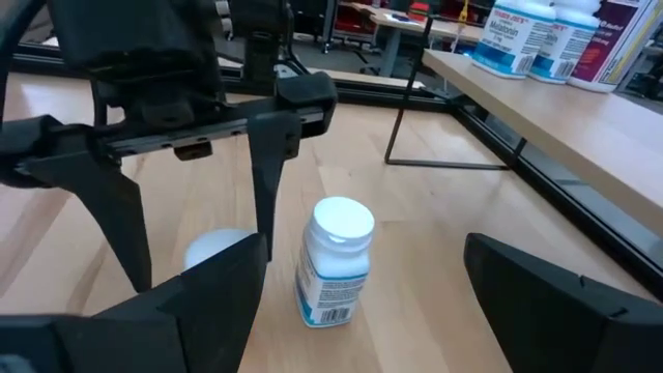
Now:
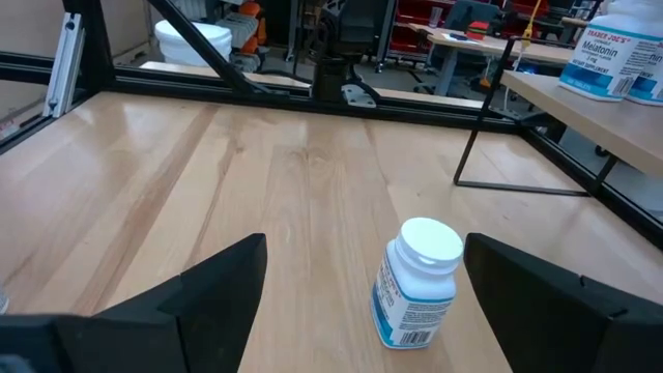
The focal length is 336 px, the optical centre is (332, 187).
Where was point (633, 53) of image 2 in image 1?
[531, 33]
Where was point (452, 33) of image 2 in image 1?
[394, 14]
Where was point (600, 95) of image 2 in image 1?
[506, 73]
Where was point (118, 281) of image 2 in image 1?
[8, 285]
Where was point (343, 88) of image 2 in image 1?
[276, 68]
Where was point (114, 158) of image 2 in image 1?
hidden
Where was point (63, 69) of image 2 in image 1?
out of view
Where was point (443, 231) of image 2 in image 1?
[356, 209]
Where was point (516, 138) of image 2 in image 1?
[448, 116]
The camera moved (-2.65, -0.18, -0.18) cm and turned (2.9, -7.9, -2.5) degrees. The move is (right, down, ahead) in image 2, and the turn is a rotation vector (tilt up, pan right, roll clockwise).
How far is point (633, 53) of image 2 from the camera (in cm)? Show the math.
Match in image 1: (531, 33)
Lens distortion: small
With the camera's turn undone = (531, 33) rotated by (-2.9, 7.9, 2.5) degrees = (601, 49)
Parallax in x = 601 - 633 = -32 px
Pixels from centre = 601 - 332 = 269 px
Depth = (focal length * move right - pixels from centre * move ahead) / parallax = (336 * (-2.65) - 269 * (-0.18)) / (-32) = (-890.4 - (-48.42)) / (-32) = -841.98 / (-32) = 26.3 cm
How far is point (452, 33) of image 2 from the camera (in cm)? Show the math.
Match in image 1: (394, 14)
Lens distortion: small
With the camera's turn undone = (394, 14) rotated by (-2.9, 7.9, 2.5) degrees = (449, 33)
Parallax in x = 449 - 452 = -3 px, too small to triangulate
Depth ≈ 232.3 cm
